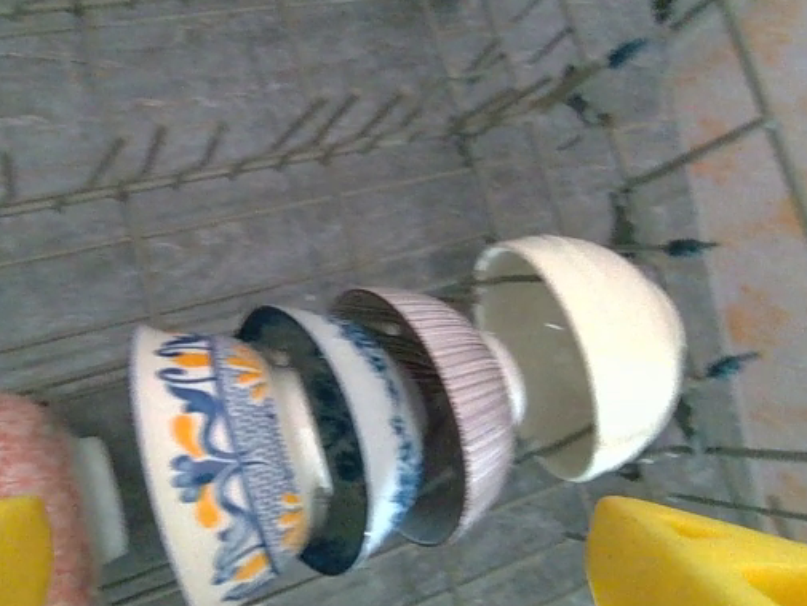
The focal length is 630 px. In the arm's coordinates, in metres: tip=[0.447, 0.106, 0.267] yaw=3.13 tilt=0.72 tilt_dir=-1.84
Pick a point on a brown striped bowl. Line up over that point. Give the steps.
Brown striped bowl: at (457, 370)
Spot straight below the gripper: (242, 482)
Gap right in the picture ≈ 0.077 m
Gap up in the picture ≈ 0.038 m
Picture right, in the arm's axes = (cos(yaw), sin(yaw)) = (cos(3.13), sin(3.13)) = (-1.000, 0.012)
Picture up, in the arm's axes = (-sin(yaw), cos(yaw)) = (-0.012, -1.000)
Move = gap right × picture right + gap up × picture up = 0.077 × (-1.000, 0.012) + 0.038 × (-0.012, -1.000) = (-0.077, -0.037) m
Goal = tip + move = (0.447, 0.106) + (-0.077, -0.037) = (0.370, 0.069) m
Length of the move = √((-0.077)² + (-0.037)²) = 0.085 m
Lined up before the move (within 0.02 m)? 0.085 ≥ 0.02, so no
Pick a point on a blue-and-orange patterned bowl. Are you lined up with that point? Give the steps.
Blue-and-orange patterned bowl: at (229, 501)
Spot straight below the gripper: (242, 482)
Gap right in the picture ≈ -0.004 m
Gap up in the picture ≈ -0.006 m
Picture right, in the arm's axes = (cos(yaw), sin(yaw)) = (cos(3.13), sin(3.13)) = (-1.000, 0.012)
Picture up, in the arm's axes = (-sin(yaw), cos(yaw)) = (-0.012, -1.000)
Move = gap right × picture right + gap up × picture up = -0.004 × (-1.000, 0.012) + (-0.006) × (-0.012, -1.000) = (0.004, 0.006) m
Goal = tip + move = (0.447, 0.106) + (0.004, 0.006) = (0.451, 0.112) m
Length of the move = √(0.004² + 0.006²) = 0.007 m
Lined up (within 0.02 m)? 0.007 < 0.02, so yes
